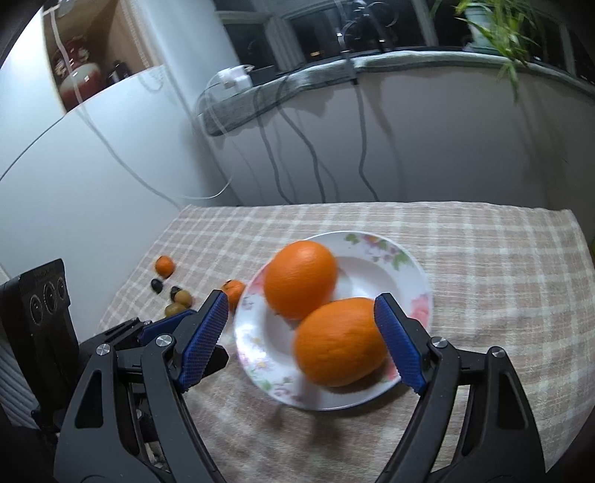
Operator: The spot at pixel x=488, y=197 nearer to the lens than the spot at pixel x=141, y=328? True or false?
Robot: False
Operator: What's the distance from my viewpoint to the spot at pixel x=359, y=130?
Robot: 416 mm
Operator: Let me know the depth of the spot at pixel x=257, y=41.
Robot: 792 mm
